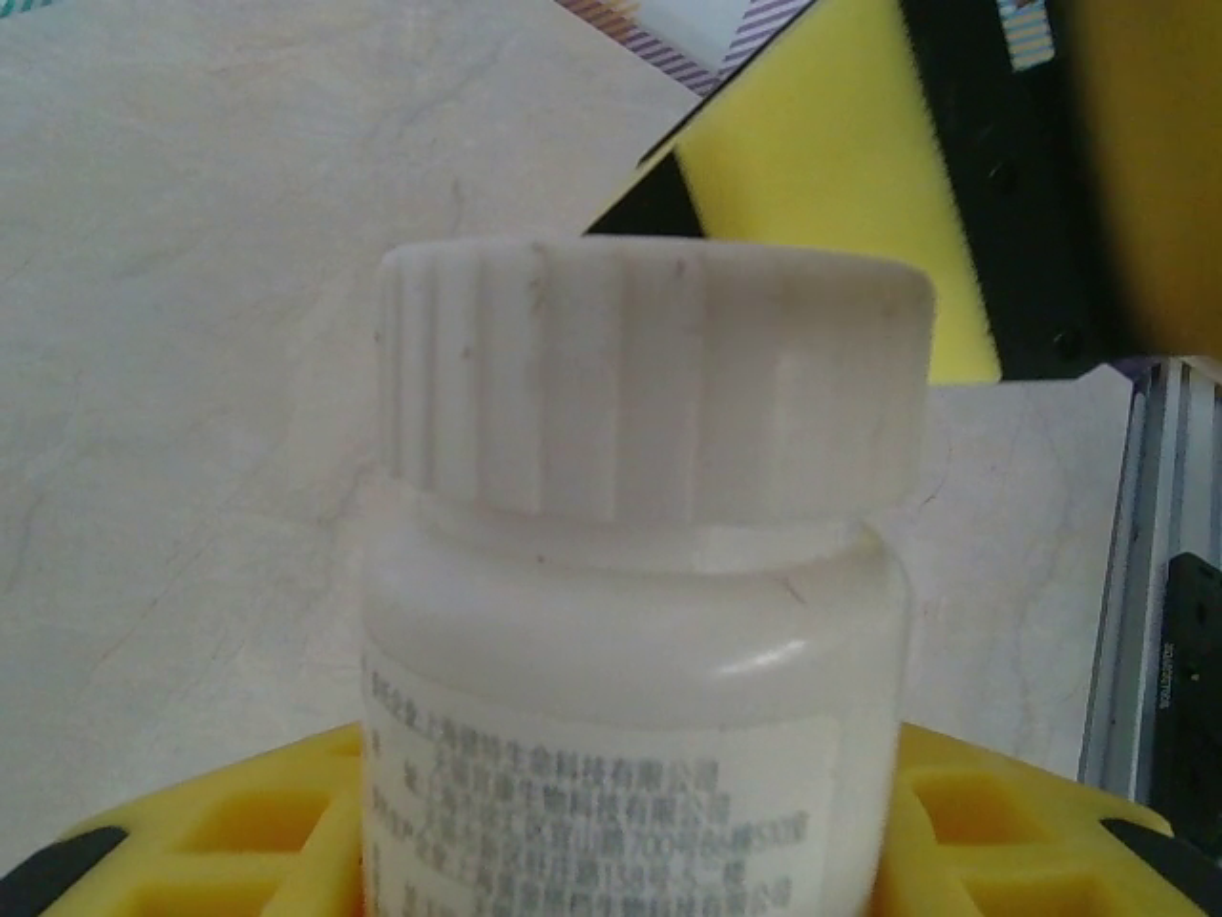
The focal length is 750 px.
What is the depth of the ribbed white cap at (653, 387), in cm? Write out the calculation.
Actual span ≈ 1.5 cm
Edge pixels: (649, 524), (658, 239)
Apparent span = √((658 − 649)² + (524 − 239)²) = 285 px
Depth = focal length × actual span ÷ apparent span = 750 × 1.5 ÷ 285 = 3.9 cm
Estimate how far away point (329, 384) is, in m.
0.358
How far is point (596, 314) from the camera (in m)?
0.039
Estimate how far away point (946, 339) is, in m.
0.100
